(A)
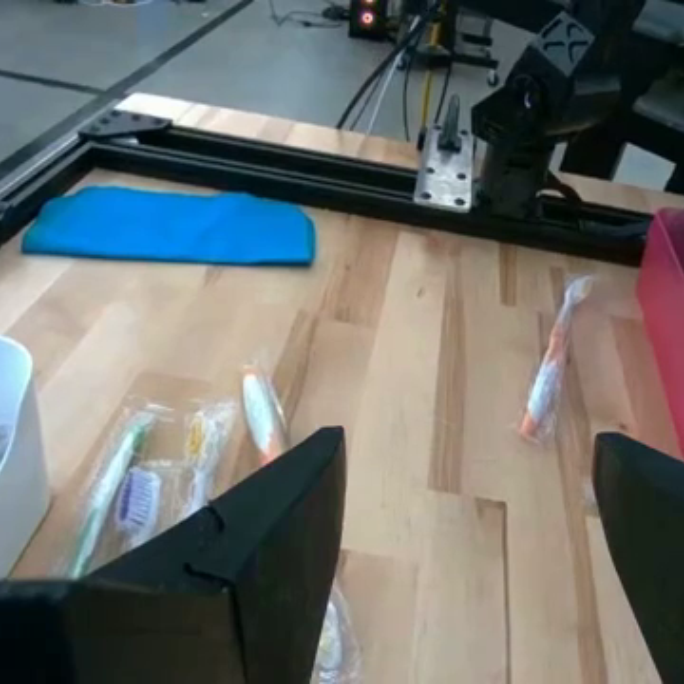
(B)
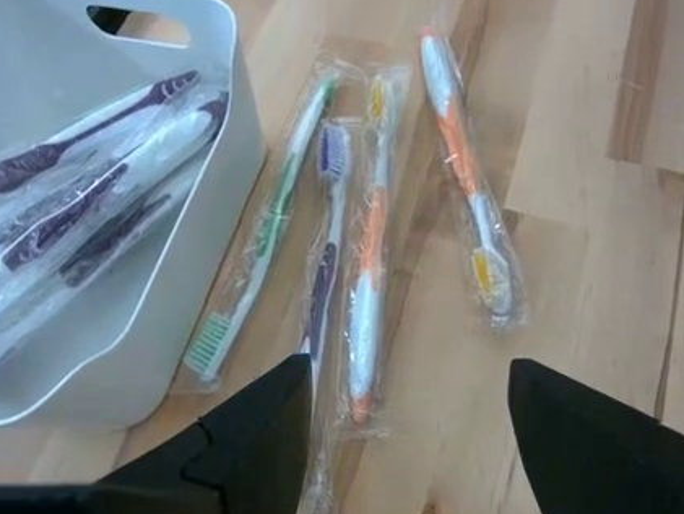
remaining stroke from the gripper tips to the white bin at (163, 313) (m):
0.108
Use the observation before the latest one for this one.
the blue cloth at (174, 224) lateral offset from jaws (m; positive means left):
+0.199
